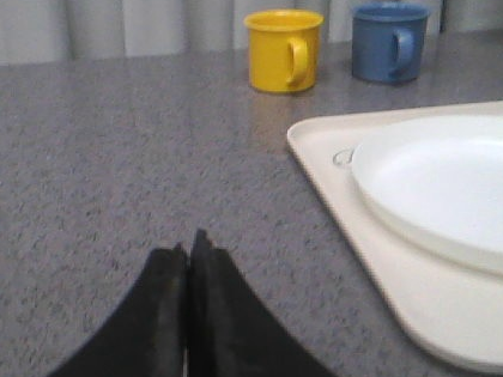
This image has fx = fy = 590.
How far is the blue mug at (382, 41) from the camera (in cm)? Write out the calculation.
Physical span: about 6.6 cm
Endpoints: (352, 40), (423, 44)
Apparent span = sqrt((423 - 352)^2 + (44 - 40)^2) = 71 px
Distance from the camera = focal length * physical span / apparent span = 590 * 6.6 / 71 = 54.8 cm
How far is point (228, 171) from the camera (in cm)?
42.4
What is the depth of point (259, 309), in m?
0.09
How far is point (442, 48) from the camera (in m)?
0.69
